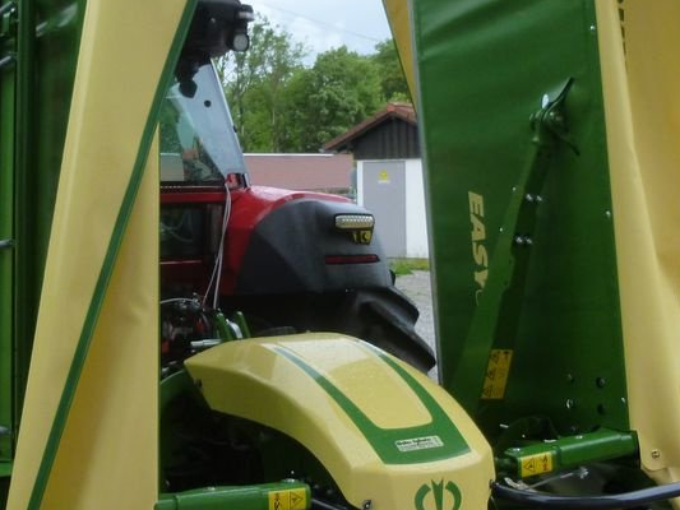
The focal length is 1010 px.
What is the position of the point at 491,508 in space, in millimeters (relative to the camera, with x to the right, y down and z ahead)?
(360, 611, 2562)

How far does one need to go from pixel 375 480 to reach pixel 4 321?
36.5 inches

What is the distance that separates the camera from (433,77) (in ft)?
11.1

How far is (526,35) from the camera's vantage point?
3.04 m

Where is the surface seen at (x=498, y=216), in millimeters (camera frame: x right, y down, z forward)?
(482, -123, 3217)

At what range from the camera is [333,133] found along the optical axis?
57.8 meters

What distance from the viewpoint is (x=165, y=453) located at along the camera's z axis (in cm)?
295

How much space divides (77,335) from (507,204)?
164 cm

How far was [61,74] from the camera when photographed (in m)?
2.23

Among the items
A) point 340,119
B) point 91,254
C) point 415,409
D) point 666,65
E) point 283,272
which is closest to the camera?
point 91,254

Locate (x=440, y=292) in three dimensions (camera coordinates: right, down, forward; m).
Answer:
(0.32, 0.12, 3.39)

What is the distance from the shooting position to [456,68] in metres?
3.30

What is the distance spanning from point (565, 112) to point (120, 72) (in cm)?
146

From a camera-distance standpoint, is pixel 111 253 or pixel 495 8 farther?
pixel 495 8

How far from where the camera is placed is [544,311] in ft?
10.2

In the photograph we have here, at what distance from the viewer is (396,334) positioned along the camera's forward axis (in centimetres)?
375

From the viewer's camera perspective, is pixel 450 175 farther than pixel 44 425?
Yes

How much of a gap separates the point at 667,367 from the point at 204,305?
1.48 meters

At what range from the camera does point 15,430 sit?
228 cm

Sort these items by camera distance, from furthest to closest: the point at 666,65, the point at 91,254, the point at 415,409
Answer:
the point at 666,65 > the point at 415,409 > the point at 91,254

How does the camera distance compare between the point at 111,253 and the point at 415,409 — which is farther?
the point at 415,409

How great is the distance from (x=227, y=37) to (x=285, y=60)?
58810 mm

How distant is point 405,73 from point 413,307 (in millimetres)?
924
